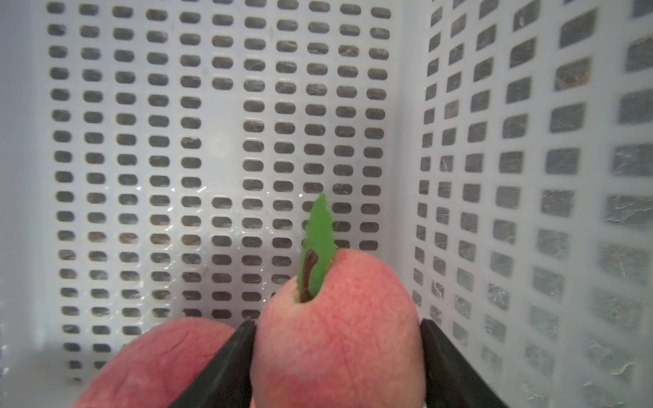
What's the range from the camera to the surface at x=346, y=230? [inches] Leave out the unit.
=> 5.4
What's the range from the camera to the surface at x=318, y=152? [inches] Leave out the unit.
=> 5.2
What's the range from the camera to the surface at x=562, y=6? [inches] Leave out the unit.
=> 2.3
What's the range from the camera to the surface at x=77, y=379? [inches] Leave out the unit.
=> 5.8
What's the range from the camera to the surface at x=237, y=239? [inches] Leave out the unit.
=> 5.3
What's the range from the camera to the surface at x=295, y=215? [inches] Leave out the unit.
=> 5.3
